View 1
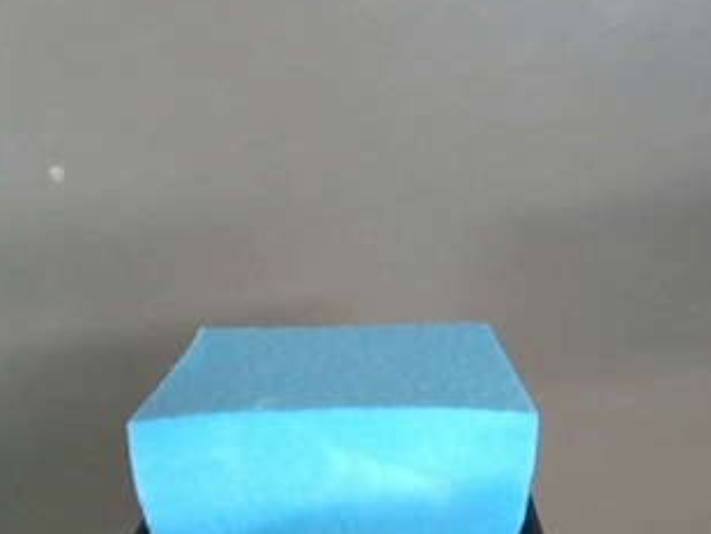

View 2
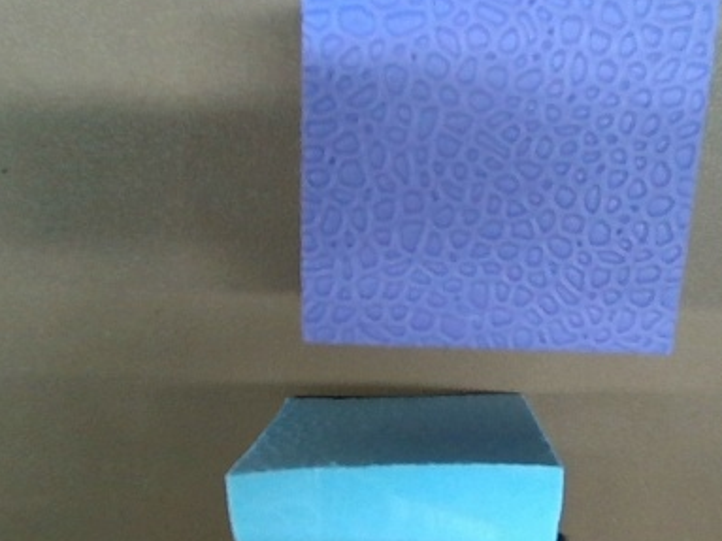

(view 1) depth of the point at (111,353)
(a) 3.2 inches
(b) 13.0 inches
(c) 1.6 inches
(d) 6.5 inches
b
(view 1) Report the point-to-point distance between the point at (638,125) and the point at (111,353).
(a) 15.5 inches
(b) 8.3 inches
b
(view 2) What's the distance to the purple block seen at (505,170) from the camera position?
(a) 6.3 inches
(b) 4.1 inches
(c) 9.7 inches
b
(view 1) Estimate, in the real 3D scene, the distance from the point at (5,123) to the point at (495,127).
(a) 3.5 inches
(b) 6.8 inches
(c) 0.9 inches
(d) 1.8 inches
b
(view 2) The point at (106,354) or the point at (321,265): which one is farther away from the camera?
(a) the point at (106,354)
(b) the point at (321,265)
a
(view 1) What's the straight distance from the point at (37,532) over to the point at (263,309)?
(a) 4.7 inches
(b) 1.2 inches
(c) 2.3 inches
a
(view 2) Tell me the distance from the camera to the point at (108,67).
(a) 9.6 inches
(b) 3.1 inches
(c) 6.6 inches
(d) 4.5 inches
c
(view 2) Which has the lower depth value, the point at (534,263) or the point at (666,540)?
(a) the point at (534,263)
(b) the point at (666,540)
a
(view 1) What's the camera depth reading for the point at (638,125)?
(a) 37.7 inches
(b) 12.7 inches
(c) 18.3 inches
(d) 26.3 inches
b
